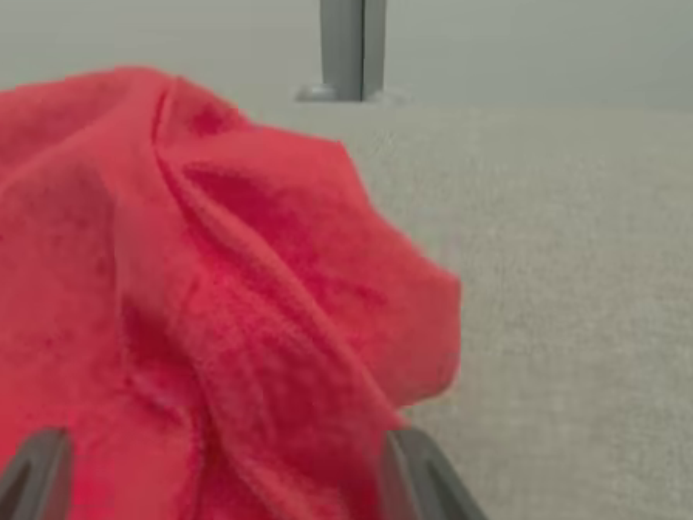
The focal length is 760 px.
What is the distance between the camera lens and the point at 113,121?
133 millimetres

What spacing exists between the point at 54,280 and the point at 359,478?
73 millimetres

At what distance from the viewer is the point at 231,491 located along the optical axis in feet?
0.412

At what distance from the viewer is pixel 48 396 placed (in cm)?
14.6

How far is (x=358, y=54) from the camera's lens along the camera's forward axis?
74.0cm

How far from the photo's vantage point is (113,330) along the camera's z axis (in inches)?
5.63

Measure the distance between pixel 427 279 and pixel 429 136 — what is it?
0.238 meters

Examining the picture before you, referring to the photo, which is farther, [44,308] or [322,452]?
[44,308]

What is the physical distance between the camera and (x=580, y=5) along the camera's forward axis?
67.2 centimetres

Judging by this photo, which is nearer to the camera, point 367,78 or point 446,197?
point 446,197

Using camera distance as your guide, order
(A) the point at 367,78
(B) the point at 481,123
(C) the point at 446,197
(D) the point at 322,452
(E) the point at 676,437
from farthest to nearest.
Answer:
(A) the point at 367,78 > (B) the point at 481,123 > (C) the point at 446,197 > (E) the point at 676,437 > (D) the point at 322,452

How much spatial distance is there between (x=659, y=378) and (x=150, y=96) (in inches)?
6.75

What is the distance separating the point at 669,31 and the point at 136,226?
2.099ft

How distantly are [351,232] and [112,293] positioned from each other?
0.154 ft

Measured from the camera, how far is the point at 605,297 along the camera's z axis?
0.877 feet

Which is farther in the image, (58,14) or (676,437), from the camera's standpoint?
(58,14)

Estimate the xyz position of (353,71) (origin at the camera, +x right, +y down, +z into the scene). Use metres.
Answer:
(0.002, -0.170, 0.749)

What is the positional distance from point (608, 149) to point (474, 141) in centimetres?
5.6

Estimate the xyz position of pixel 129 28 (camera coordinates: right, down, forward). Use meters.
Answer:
(-0.210, -0.221, 0.749)

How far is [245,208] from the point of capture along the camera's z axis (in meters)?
0.131

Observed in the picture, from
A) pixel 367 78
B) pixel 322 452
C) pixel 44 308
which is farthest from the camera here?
pixel 367 78

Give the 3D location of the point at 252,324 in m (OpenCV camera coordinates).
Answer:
(-0.015, 0.010, 0.119)

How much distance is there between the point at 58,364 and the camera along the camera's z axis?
14.8cm
